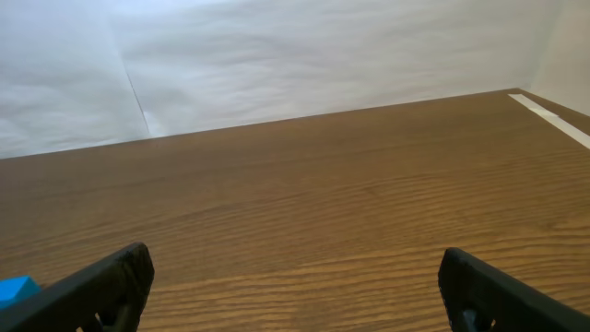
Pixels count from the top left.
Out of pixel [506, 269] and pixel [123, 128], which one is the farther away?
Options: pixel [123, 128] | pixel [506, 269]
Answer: pixel [123, 128]
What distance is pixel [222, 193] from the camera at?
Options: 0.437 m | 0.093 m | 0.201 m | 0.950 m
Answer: 0.437 m
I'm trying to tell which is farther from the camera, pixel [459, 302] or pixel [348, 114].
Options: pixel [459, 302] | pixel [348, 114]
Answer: pixel [348, 114]
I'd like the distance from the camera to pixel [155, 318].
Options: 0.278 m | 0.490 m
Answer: 0.278 m
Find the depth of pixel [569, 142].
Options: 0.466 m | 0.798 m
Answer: 0.466 m
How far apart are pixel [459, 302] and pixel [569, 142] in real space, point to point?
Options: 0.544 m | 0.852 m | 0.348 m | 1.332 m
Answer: 0.544 m
